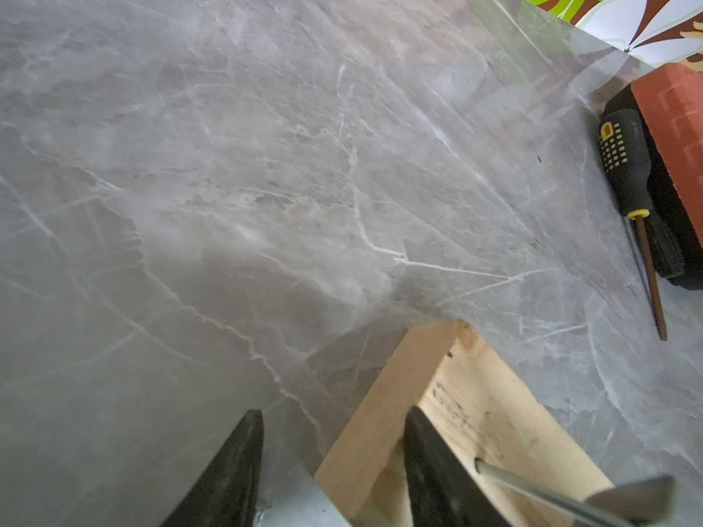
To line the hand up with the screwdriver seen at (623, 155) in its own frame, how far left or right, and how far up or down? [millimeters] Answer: 258mm to the right; 48mm up
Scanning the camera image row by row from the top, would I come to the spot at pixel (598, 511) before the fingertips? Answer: no
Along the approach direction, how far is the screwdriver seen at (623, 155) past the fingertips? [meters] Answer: 0.209m
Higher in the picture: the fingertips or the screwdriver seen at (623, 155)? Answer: the screwdriver seen at (623, 155)
